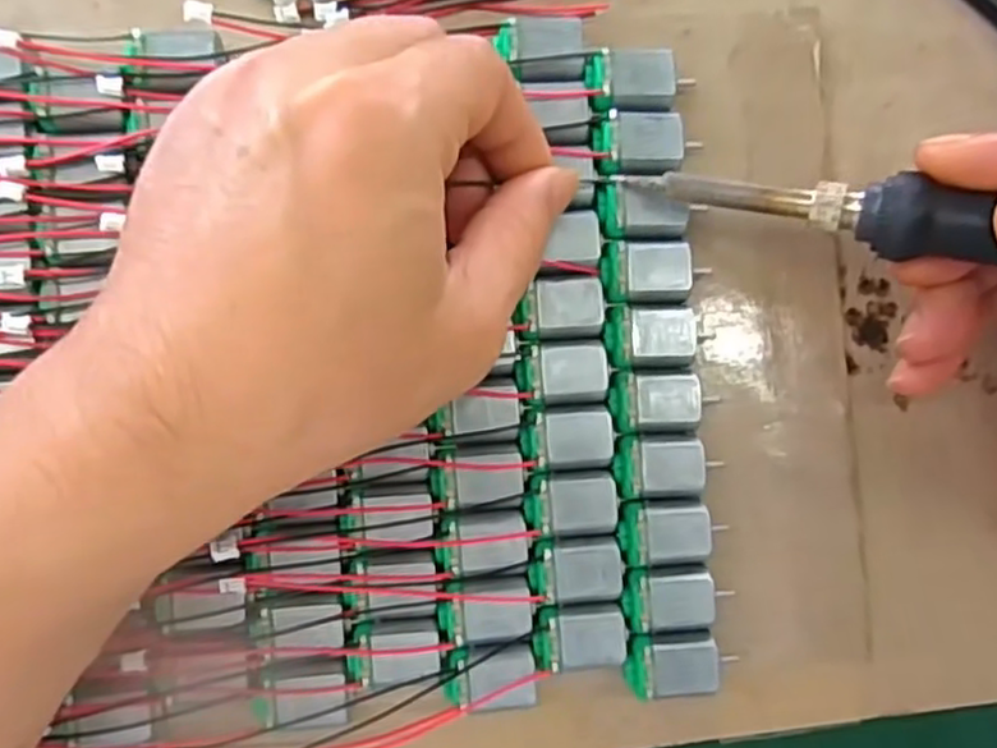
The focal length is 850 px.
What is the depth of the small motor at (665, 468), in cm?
25.7
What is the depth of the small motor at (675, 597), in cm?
25.6
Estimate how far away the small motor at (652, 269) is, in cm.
25.8
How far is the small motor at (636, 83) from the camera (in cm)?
26.0
